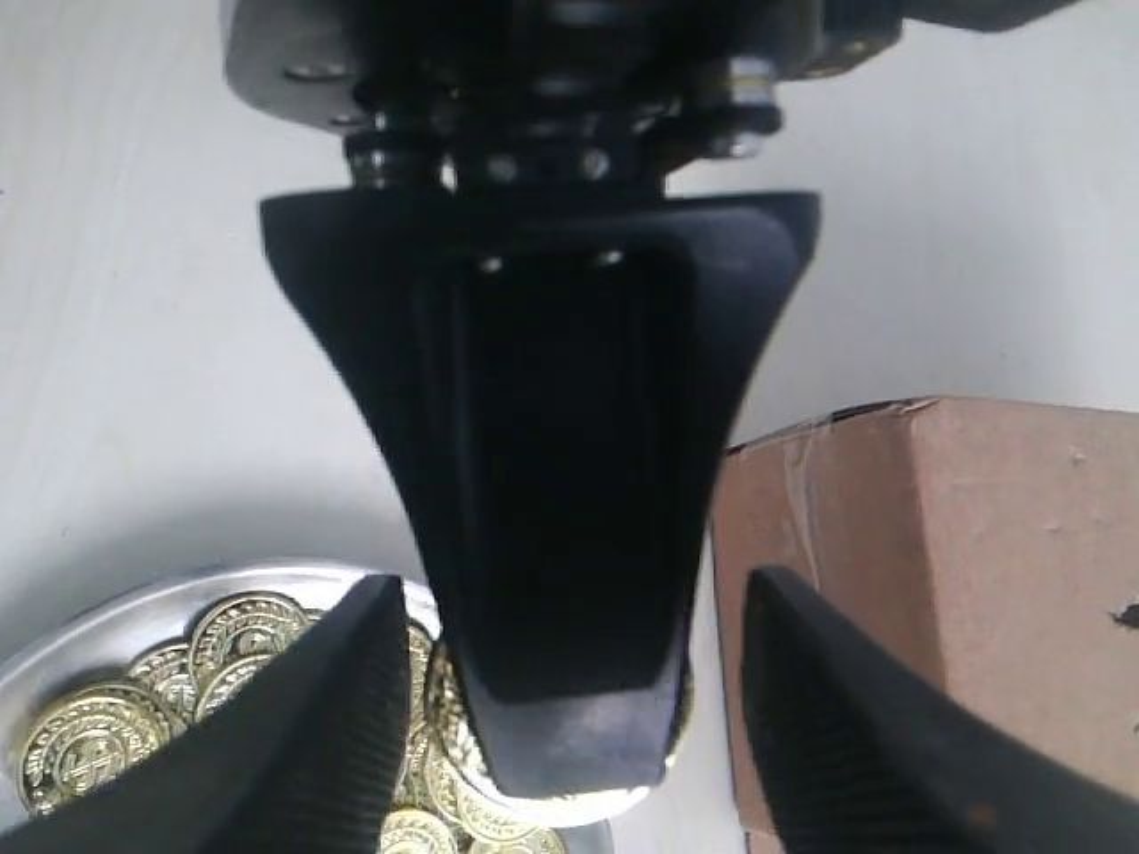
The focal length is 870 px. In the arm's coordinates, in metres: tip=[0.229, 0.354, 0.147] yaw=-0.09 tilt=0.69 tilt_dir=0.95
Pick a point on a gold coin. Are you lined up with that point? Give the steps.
Gold coin: pixel (251, 623)
Going straight down, the gripper lands at: (578, 638)
Error right in the image ≈ -0.028 m
Error up in the image ≈ -0.005 m
Image right, in the arm's axes = (cos(yaw), sin(yaw)) = (cos(-0.09), sin(-0.09)) = (0.996, -0.090)
Image up, in the arm's axes = (-sin(yaw), cos(yaw)) = (0.090, 0.996)
Move = error right * image right + error up * image up = -0.028 * (0.996, -0.090) + (-0.005) * (0.090, 0.996) = (-0.028, -0.002) m
Target = tip + move = (0.229, 0.354) + (-0.028, -0.002) = (0.201, 0.352) m
Distance to move = sqrt((-0.028)^2 + (-0.002)^2) = 0.028 m
Lined up (within 0.02 m)? 0.028 >= 0.02, so no
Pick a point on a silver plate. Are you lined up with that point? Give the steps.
Silver plate: pixel (104, 639)
Going straight down, the gripper lands at: (578, 638)
Error right in the image ≈ -0.064 m
Error up in the image ≈ -0.009 m
Image right, in the arm's axes = (cos(yaw), sin(yaw)) = (cos(-0.09), sin(-0.09)) = (0.996, -0.090)
Image up, in the arm's axes = (-sin(yaw), cos(yaw)) = (0.090, 0.996)
Move = error right * image right + error up * image up = -0.064 * (0.996, -0.090) + (-0.009) * (0.090, 0.996) = (-0.065, -0.003) m
Target = tip + move = (0.229, 0.354) + (-0.065, -0.003) = (0.164, 0.351) m
Distance to move = sqrt((-0.065)^2 + (-0.003)^2) = 0.065 m
Lined up (within 0.02 m)? 0.065 >= 0.02, so no
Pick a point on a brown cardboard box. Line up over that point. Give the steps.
Brown cardboard box: pixel (967, 529)
Going straight down, the gripper lands at: (578, 638)
Error right in the image ≈ 0.150 m
Error up in the image ≈ 0.025 m
Image right, in the arm's axes = (cos(yaw), sin(yaw)) = (cos(-0.09), sin(-0.09)) = (0.996, -0.090)
Image up, in the arm's axes = (-sin(yaw), cos(yaw)) = (0.090, 0.996)
Move = error right * image right + error up * image up = 0.150 * (0.996, -0.090) + 0.025 * (0.090, 0.996) = (0.152, 0.011) m
Target = tip + move = (0.229, 0.354) + (0.152, 0.011) = (0.381, 0.365) m
Distance to move = sqrt(0.152^2 + 0.011^2) = 0.152 m
Lined up already (within 0.02 m)? 0.152 >= 0.02, so no
